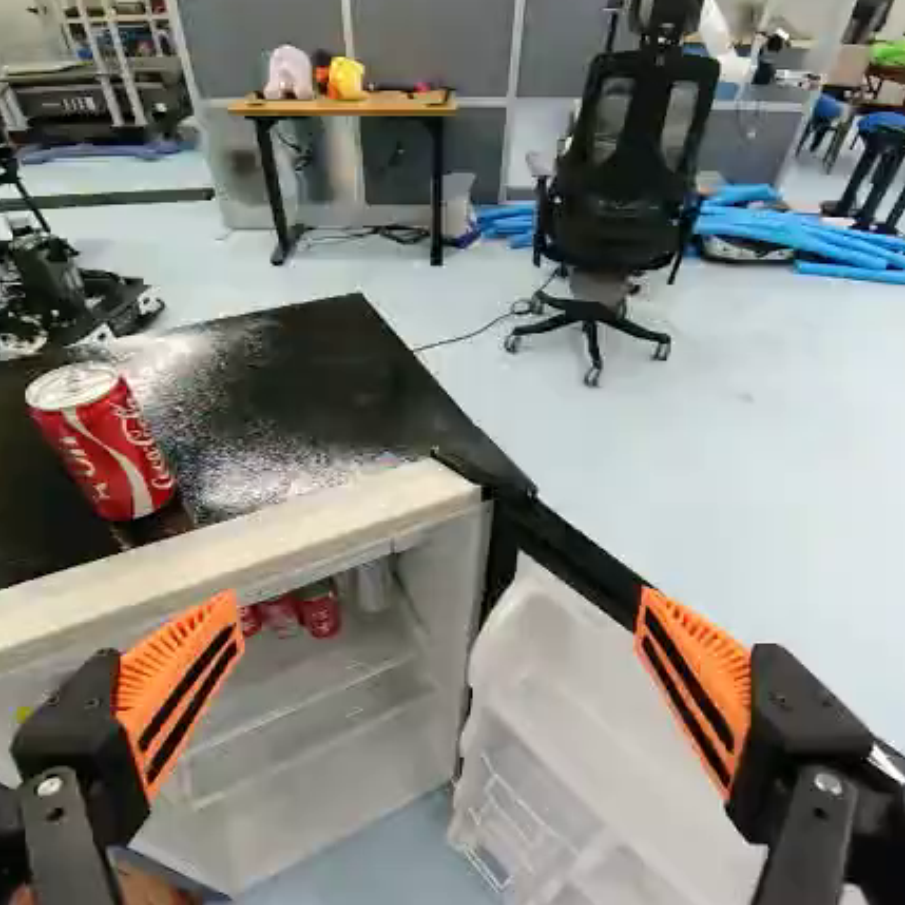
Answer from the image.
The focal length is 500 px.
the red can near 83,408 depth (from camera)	31.0 centimeters.
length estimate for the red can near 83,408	11.3 centimeters.
